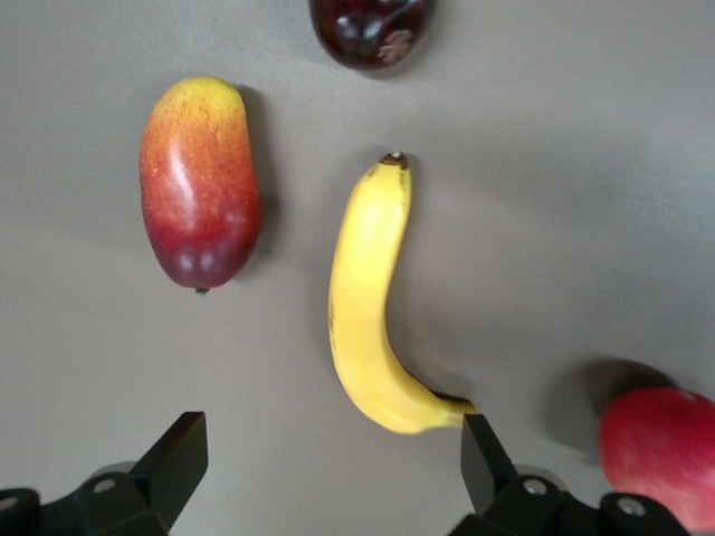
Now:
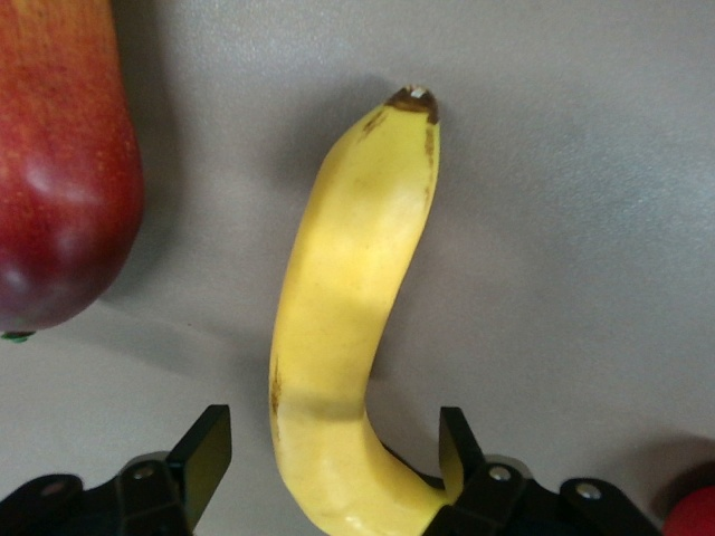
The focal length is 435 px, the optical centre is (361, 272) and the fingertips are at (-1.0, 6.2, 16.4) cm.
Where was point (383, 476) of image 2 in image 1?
[398, 378]
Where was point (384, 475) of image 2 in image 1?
[399, 378]
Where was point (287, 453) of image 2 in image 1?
[339, 357]
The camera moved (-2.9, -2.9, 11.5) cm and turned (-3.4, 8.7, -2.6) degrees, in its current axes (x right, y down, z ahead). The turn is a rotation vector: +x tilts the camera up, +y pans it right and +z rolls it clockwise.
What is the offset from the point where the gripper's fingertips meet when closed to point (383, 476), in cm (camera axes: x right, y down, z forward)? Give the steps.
Match in image 1: (398, 378)
Lens distortion: small
With the camera's turn undone = (398, 378) rotated by (3.4, -8.7, 2.6) degrees = (328, 351)
Parallax in y = 351 - 476 = -125 px
Pixels from centre = 351 - 272 = 79 px
Depth = (focal length × move down - pixels from centre × move ahead) / parallax = (435 × (-2.9) - 79 × 11.5) / (-125) = (-1261.5 - 908.5) / (-125) = -2170 / (-125) = 17.4 cm
Right of the camera = (x - centre x) × depth / focal length = (383 - 361) × 17.4 / 435 = 0.9 cm
Down from the camera = (y - centre y) × depth / focal length = (476 - 272) × 17.4 / 435 = 8.2 cm
Offset = (right, down, depth) - fingertips = (0.9, 8.2, 17.4) - (-1.0, 6.2, 16.4) = (1.9, 2.0, 1.0) cm
Is that point where the fingertips would close? no
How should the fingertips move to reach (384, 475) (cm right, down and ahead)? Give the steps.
Match in image 1: (399, 378)
Lens distortion: small
With the camera's turn undone = (399, 378) rotated by (3.4, -8.7, 2.6) degrees = (329, 351)
Parallax in y = 351 - 475 = -124 px
Pixels from centre = 351 - 272 = 79 px
Depth = (focal length × move down - pixels from centre × move ahead) / parallax = (435 × (-2.9) - 79 × 11.5) / (-124) = (-1261.5 - 908.5) / (-124) = -2170 / (-124) = 17.5 cm
Right of the camera = (x - centre x) × depth / focal length = (384 - 361) × 17.5 / 435 = 0.9 cm
Down from the camera = (y - centre y) × depth / focal length = (475 - 272) × 17.5 / 435 = 8.2 cm
Offset = (right, down, depth) - fingertips = (0.9, 8.2, 17.5) - (-1.0, 6.2, 16.4) = (1.9, 2.0, 1.1) cm
Is that point where the fingertips would close? no
